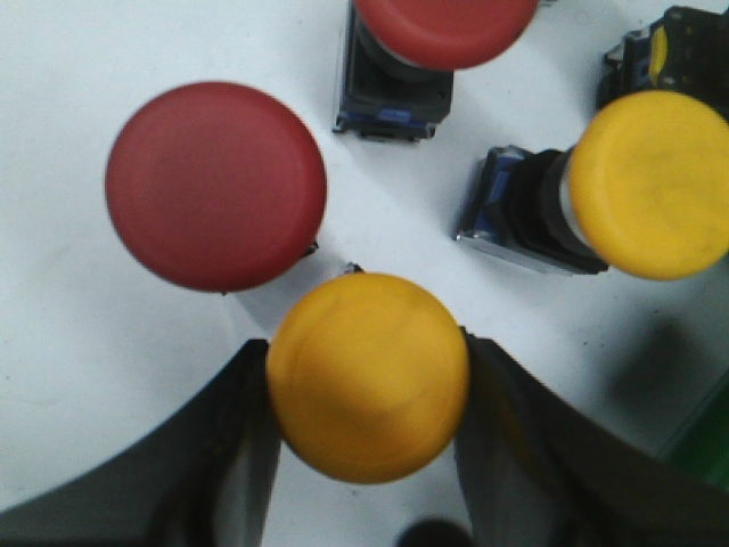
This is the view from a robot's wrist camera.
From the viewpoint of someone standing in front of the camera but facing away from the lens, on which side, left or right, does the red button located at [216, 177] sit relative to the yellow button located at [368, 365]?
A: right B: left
B
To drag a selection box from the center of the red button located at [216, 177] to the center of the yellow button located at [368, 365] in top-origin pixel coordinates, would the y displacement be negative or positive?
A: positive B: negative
A
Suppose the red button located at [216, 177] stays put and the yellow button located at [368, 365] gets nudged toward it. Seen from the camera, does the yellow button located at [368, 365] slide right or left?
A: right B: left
B
